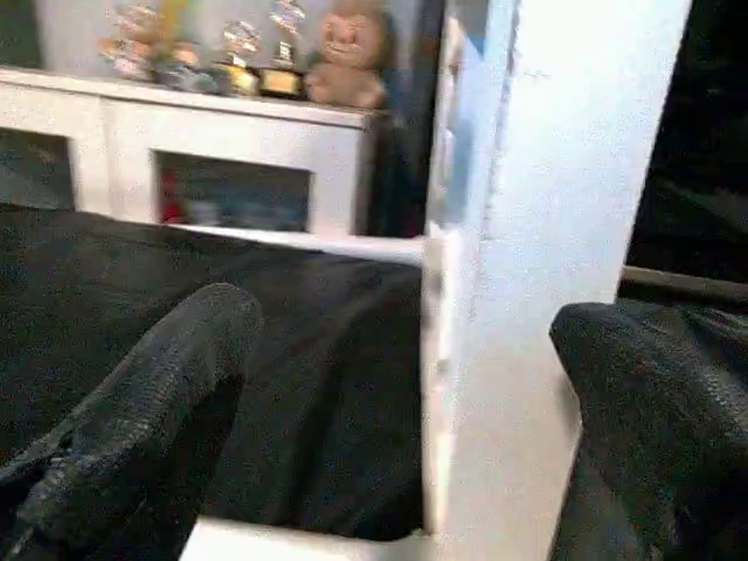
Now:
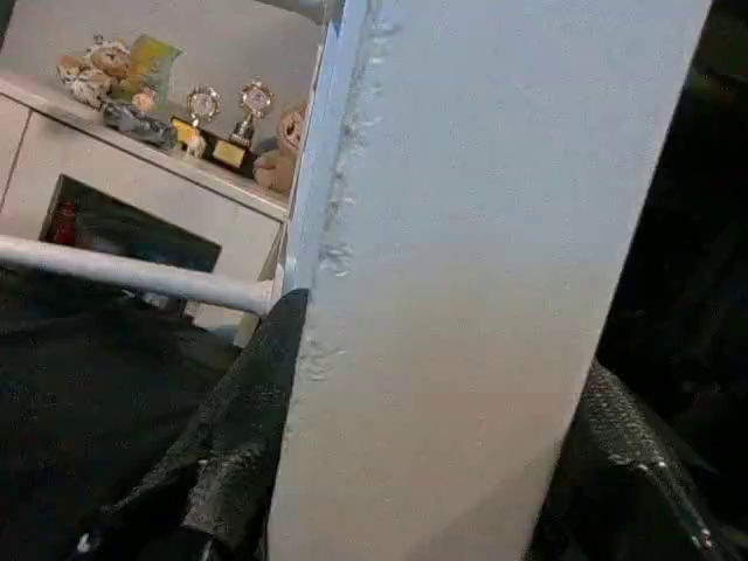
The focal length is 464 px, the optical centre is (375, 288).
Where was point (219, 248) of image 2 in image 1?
[308, 173]
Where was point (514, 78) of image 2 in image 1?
out of view
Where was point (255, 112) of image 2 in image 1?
[289, 29]
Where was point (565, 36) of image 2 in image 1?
out of view
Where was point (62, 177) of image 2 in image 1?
[153, 151]
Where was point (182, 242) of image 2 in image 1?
[274, 177]
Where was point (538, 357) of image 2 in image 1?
out of view
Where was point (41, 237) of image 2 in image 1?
[156, 212]
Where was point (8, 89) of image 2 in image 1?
[79, 86]
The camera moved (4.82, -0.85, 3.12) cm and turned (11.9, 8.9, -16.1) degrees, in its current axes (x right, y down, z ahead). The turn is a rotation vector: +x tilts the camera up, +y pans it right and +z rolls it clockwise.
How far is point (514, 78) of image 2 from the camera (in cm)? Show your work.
In image 1: out of view, so can't triangulate
Depth by eye ≈ 6.2 cm
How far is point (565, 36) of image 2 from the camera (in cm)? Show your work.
In image 1: out of view, so can't triangulate
Depth by eye ≈ 6.1 cm
